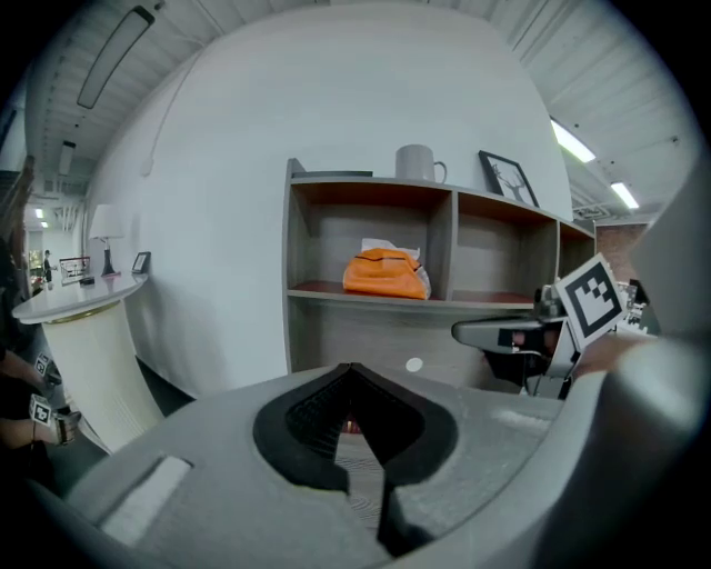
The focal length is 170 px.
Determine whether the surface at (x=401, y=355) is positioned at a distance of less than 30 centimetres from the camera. No
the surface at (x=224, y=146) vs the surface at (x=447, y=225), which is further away The surface at (x=224, y=146)
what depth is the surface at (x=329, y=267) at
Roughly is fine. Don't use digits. Forty-three centimetres
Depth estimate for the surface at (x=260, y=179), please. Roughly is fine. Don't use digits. Forty-one centimetres
